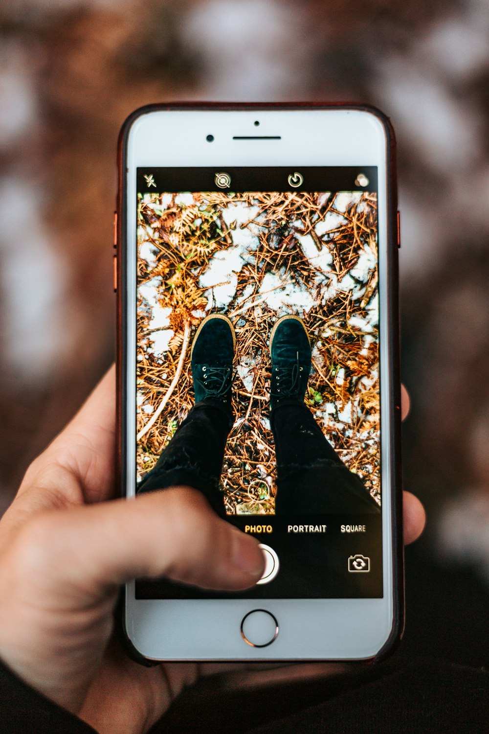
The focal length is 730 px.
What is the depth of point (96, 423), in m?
0.227
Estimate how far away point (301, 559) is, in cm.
20.2
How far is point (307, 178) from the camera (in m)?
0.211
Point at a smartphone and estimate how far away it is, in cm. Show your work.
Location: (265, 372)
Edge pixels: (248, 108), (283, 658)
Span in the image = √((283 − 248)² + (658 − 108)²) = 551 px
Physical span ≈ 15.8 cm
Distance = focal length × physical span / span in the image = 730 × 15.8 / 551 = 20.9 cm
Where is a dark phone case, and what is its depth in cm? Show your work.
Location: (393, 349)
Edge pixels: (205, 102), (367, 661)
Span in the image = √((367 − 205)² + (661 − 102)²) = 582 px
Physical span ≈ 16.6 cm
Distance = focal length × physical span / span in the image = 730 × 16.6 / 582 = 20.8 cm
